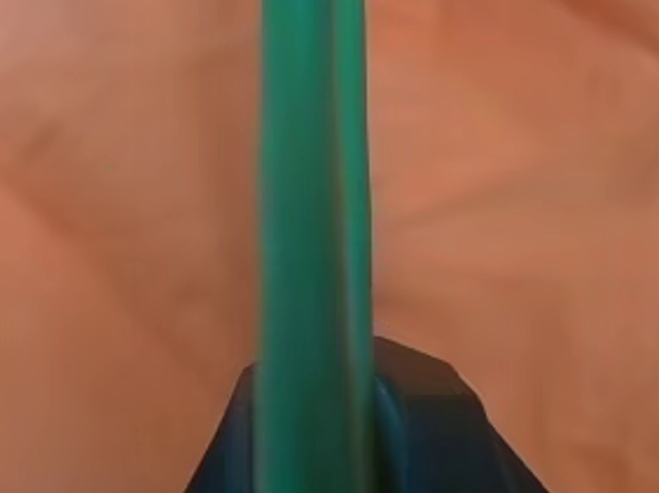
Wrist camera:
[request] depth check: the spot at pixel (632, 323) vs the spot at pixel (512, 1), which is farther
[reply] the spot at pixel (512, 1)
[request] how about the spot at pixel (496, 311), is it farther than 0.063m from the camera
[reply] yep
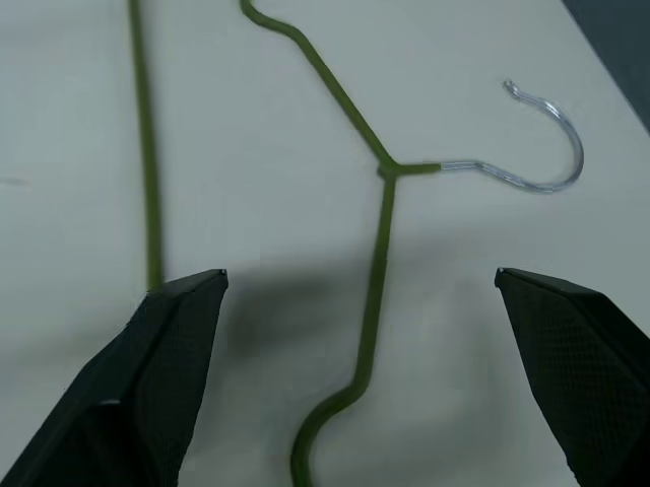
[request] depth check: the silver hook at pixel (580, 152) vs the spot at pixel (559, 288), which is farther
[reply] the silver hook at pixel (580, 152)
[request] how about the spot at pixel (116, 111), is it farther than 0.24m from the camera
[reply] nope
